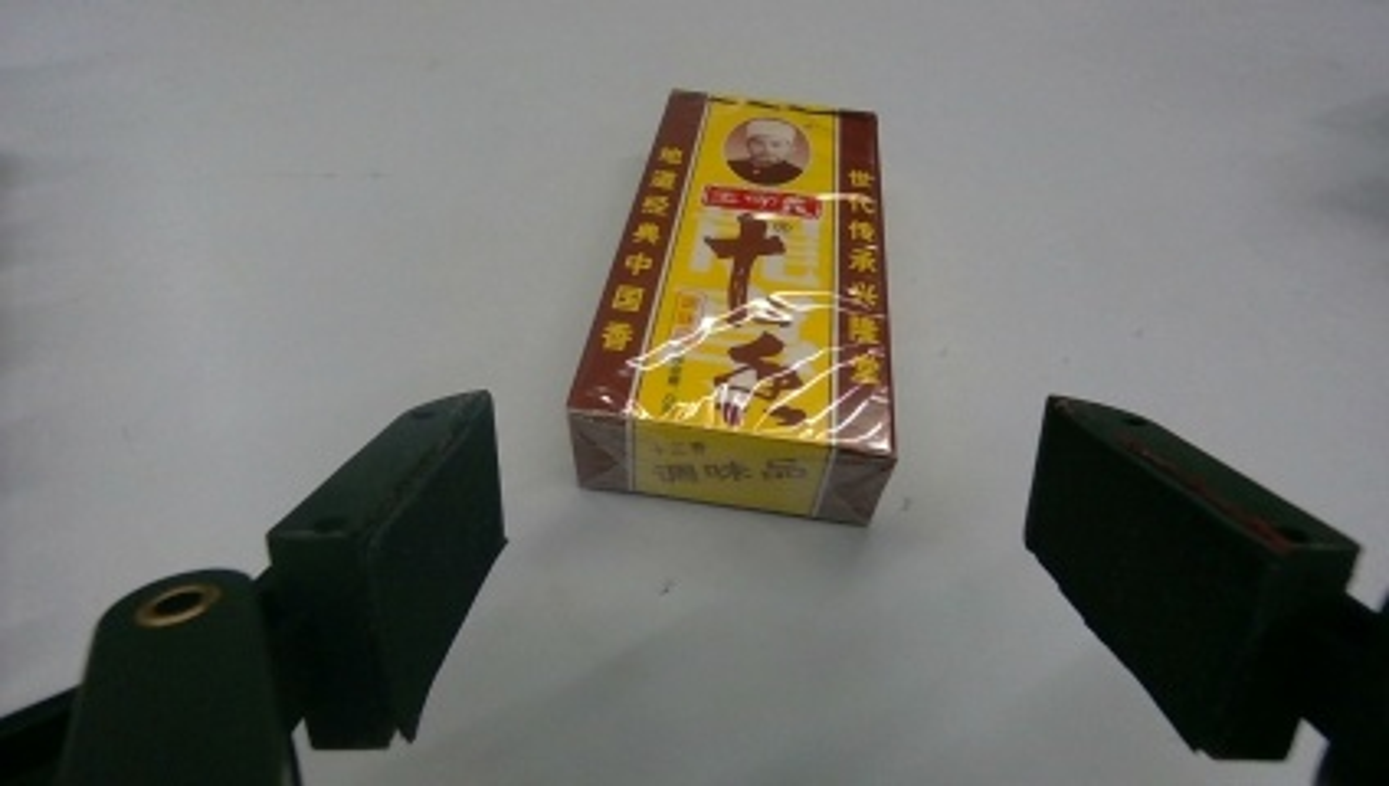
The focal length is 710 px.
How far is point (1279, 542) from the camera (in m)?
0.06
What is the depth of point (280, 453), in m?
0.14
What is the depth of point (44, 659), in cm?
11.7
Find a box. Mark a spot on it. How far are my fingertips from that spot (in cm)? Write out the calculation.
Where the fingertips would meet: pixel (755, 440), depth: about 11.4 cm
Box: pixel (732, 394), depth: about 13.0 cm
Forward = object depth - fingertip depth = 13.0 - 11.4 = 1.6 cm
Right of the fingertips: about -0.3 cm
Down from the fingertips: about -0.7 cm
Total distance = sqrt(forward^2 + right^2 + down^2) = sqrt(1.6^2 + (-0.3)^2 + (-0.7)^2) = 1.8 cm
